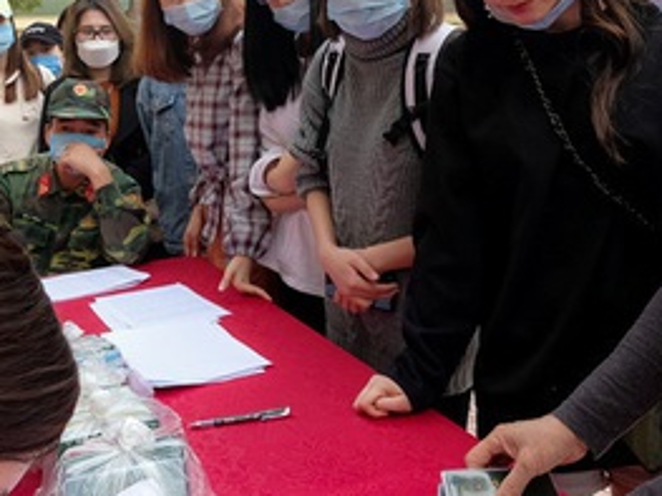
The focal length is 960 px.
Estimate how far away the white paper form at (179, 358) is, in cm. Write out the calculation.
Endpoints: (107, 334), (269, 363)
True size ~ 32.6 cm
Size in the image = sqrt((269 - 107)**2 + (363 - 334)**2) = 165 px
Distance from the camera = focal length * true size / size in the image = 960 * 32.6 / 165 = 189.7 cm
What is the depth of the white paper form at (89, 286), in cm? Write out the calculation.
Endpoints: (44, 290), (149, 274)
True size ~ 28.0 cm
Size in the image = sqrt((149 - 44)**2 + (290 - 274)**2) = 106 px
Distance from the camera = focal length * true size / size in the image = 960 * 28.0 / 106 = 253.6 cm
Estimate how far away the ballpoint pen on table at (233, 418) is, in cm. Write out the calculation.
Endpoints: (188, 428), (291, 411)
True size ~ 17.1 cm
Size in the image = sqrt((291 - 188)**2 + (428 - 411)**2) = 104 px
Distance from the camera = focal length * true size / size in the image = 960 * 17.1 / 104 = 157.8 cm
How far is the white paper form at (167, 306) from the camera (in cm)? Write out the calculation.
Endpoints: (93, 313), (214, 302)
True size ~ 28.4 cm
Size in the image = sqrt((214 - 93)**2 + (313 - 302)**2) = 121 px
Distance from the camera = focal length * true size / size in the image = 960 * 28.4 / 121 = 225.3 cm
